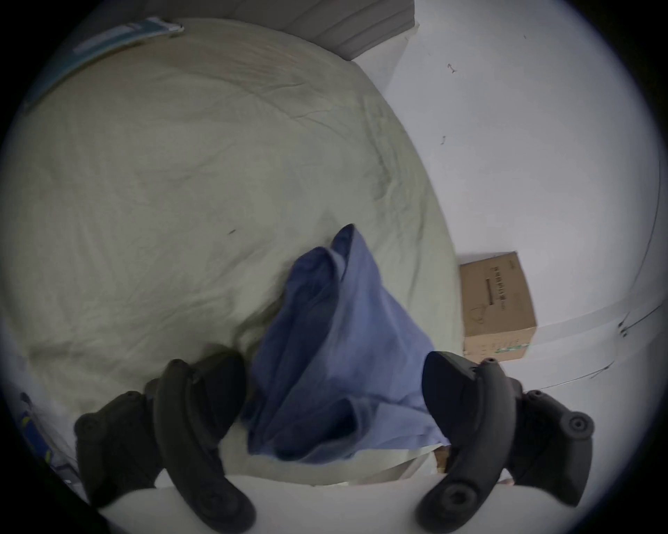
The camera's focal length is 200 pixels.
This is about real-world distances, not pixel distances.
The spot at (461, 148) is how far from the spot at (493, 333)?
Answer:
Approx. 1039 millimeters.
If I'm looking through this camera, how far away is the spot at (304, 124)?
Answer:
Approx. 163 millimeters.
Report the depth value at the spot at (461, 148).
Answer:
Approx. 764 millimeters.
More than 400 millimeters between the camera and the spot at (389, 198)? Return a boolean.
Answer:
False
